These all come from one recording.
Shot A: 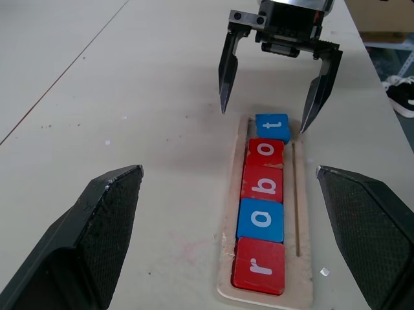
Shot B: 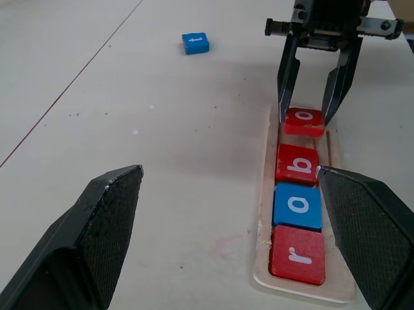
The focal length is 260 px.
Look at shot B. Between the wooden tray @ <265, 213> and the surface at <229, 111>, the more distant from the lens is the surface at <229, 111>.
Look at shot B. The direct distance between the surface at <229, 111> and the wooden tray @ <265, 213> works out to 4.2 in.
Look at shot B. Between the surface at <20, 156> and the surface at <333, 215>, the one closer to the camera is the surface at <333, 215>.
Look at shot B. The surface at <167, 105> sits 9.7 in from the camera.
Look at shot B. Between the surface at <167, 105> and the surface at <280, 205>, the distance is 5.5 in.
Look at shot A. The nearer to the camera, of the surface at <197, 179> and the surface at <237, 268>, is the surface at <237, 268>.
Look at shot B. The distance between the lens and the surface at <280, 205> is 6.9 in.
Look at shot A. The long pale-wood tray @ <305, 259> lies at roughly 6.5 in from the camera.
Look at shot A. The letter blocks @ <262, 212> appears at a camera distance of 7.2 in.
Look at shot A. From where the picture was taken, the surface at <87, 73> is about 11.8 in away.
